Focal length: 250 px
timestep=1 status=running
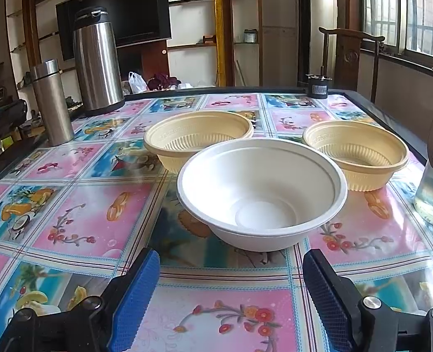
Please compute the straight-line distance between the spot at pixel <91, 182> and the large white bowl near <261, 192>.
Approximately 23.8 cm

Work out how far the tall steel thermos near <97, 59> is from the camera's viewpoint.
Approximately 57.7 cm

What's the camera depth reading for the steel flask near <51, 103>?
Approximately 44.1 cm

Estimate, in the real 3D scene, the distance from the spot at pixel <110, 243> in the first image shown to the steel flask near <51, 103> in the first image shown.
Approximately 39.0 cm

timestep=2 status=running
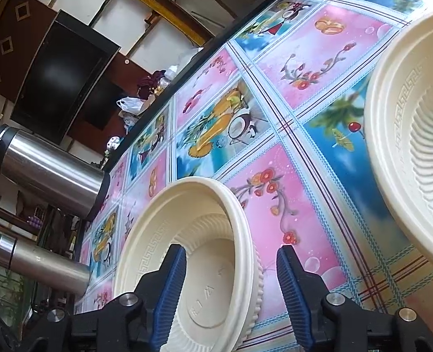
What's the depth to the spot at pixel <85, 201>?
Approximately 51.2 cm

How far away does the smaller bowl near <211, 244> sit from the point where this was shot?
Approximately 19.5 cm

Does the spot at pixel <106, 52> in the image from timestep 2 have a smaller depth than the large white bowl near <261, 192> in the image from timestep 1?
No

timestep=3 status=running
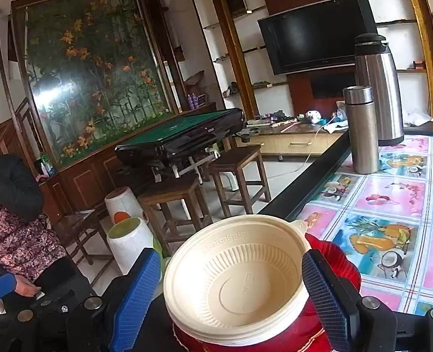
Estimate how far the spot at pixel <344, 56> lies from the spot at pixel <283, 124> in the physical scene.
Approximately 104.8 cm

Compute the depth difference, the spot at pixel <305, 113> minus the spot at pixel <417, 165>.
Approximately 232.1 cm

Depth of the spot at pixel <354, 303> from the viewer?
Approximately 6.7 cm

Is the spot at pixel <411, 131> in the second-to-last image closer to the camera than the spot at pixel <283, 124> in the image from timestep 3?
Yes

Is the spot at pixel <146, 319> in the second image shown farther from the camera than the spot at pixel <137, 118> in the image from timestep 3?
No

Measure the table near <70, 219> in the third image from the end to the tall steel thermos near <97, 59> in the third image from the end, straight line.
Approximately 49.7 cm

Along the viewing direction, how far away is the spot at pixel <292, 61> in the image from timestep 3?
Approximately 246.5 cm

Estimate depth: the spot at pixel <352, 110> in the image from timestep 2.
Approximately 16.0 cm

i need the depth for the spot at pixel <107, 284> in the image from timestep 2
Approximately 32.9 cm

